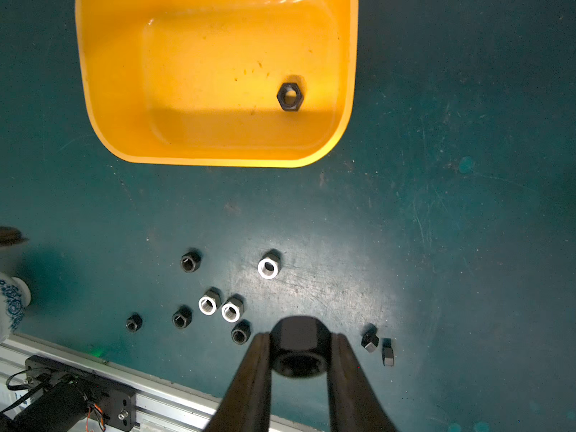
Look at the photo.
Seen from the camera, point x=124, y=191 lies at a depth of 0.32 m.
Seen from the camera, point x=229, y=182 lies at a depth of 0.29 m.
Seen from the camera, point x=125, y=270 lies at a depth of 0.34 m.
